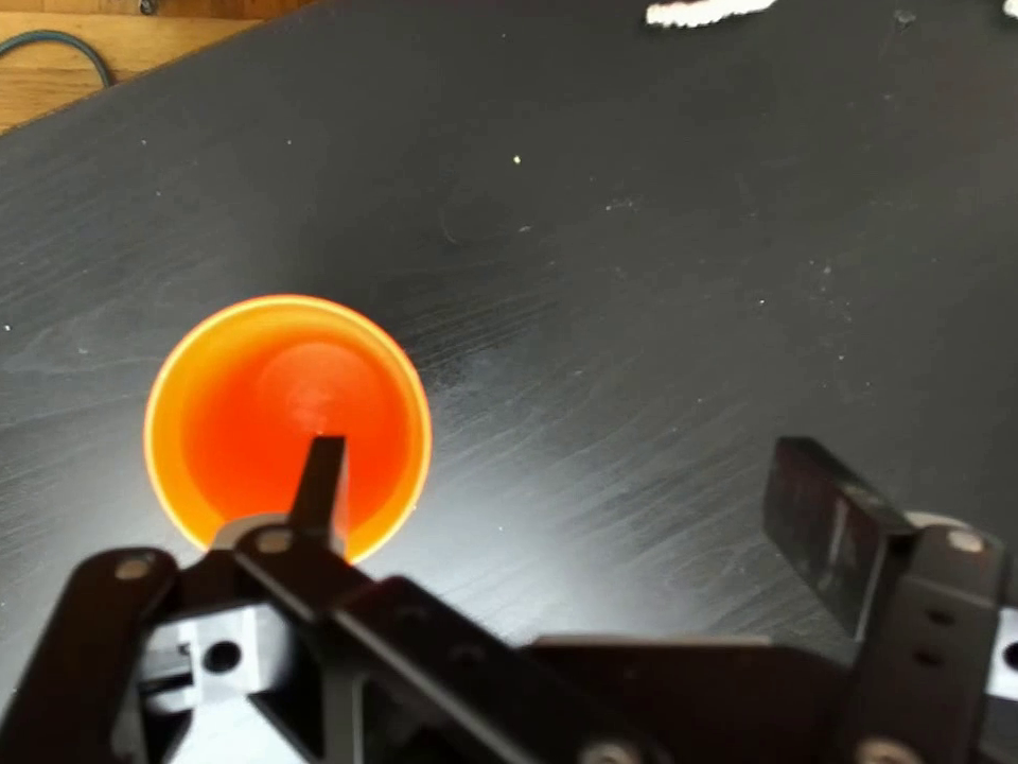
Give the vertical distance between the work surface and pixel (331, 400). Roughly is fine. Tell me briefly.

Pixel (331, 400) is 19 mm above the work surface.

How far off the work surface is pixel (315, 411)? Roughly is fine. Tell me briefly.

Measured up from the work surface, pixel (315, 411) is at 19 mm.

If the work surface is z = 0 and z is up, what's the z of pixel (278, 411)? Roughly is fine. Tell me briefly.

Relative to the work surface, the height of pixel (278, 411) is 22 mm.

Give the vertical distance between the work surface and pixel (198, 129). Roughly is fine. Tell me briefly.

Pixel (198, 129) is 0 mm above the work surface.

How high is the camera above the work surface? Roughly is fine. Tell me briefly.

The lens's height over the work surface is 312 mm.

